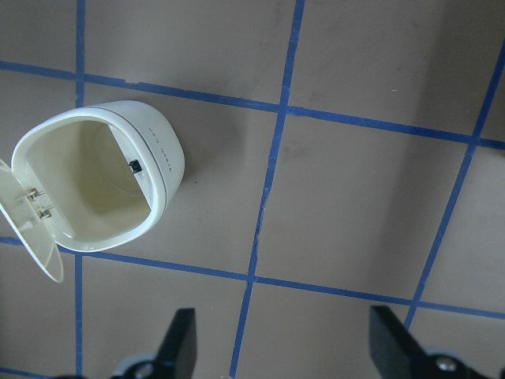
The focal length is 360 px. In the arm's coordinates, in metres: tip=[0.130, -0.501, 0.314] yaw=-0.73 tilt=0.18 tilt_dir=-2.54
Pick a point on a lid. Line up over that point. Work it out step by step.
Lid: at (31, 229)
Going straight down, the gripper lands at: (274, 169)
Error right in the image ≈ -0.215 m
Error up in the image ≈ -0.016 m
Image right, in the arm's axes = (cos(yaw), sin(yaw)) = (cos(-0.73), sin(-0.73)) = (0.745, -0.667)
Image up, in the arm's axes = (-sin(yaw), cos(yaw)) = (0.667, 0.745)
Move = error right × image right + error up × image up = -0.215 × (0.745, -0.667) + (-0.016) × (0.667, 0.745) = (-0.171, 0.131) m
Target = tip + move = (0.130, -0.501) + (-0.171, 0.131) = (-0.041, -0.370) m
Distance to move = √((-0.171)² + 0.131²) = 0.215 m
Lined up before the move (within 0.02 m)? 0.215 ≥ 0.02, so no
